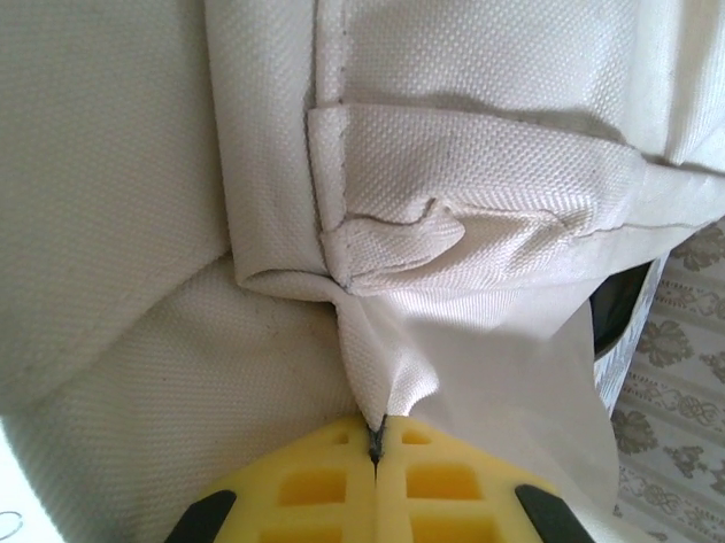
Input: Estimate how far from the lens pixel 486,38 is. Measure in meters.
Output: 0.095
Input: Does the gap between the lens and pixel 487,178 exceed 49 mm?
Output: yes
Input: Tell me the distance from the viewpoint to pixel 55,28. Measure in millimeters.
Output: 71
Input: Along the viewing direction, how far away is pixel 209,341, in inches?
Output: 3.9
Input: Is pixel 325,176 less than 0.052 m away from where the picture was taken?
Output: no
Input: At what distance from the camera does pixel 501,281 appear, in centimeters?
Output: 13.1
